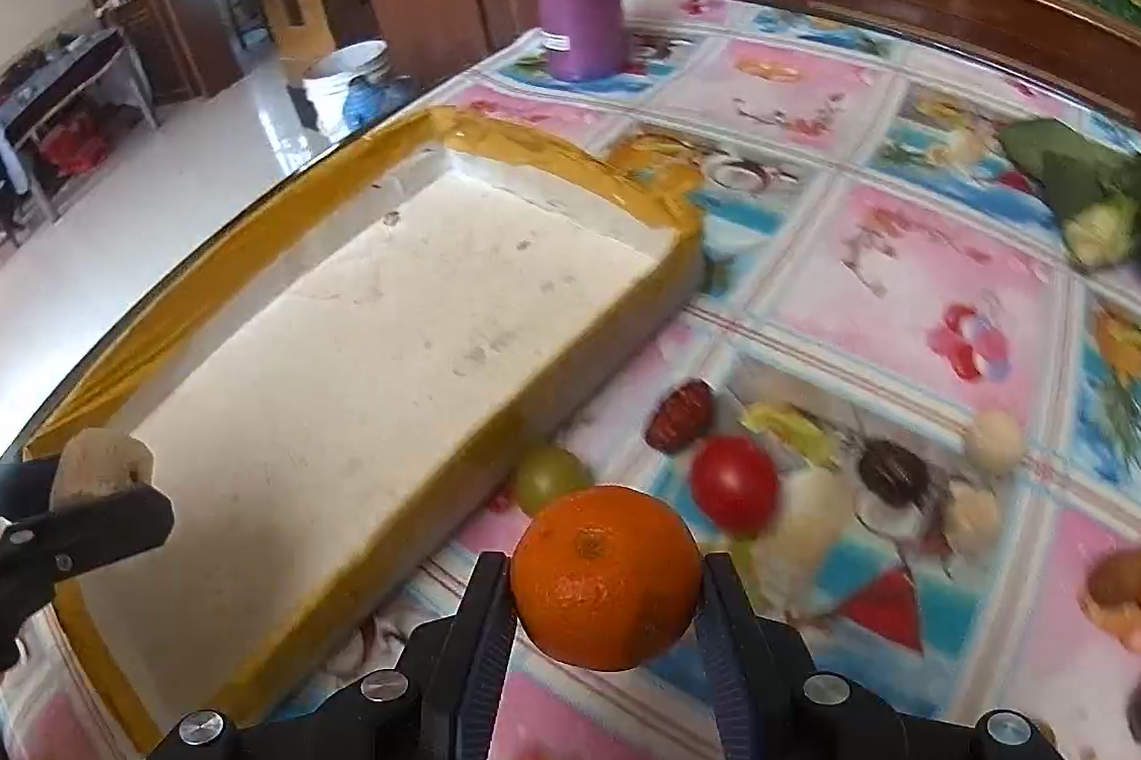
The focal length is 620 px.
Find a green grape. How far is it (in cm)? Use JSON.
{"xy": [553, 473], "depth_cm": 20.2}
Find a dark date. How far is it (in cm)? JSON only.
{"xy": [681, 414], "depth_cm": 21.6}
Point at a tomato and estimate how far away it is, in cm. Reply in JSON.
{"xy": [735, 483], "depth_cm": 18.8}
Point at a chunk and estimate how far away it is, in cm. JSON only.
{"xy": [97, 465], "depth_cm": 14.0}
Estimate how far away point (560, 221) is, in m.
0.301
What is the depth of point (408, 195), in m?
0.329
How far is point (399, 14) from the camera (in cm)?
136.5
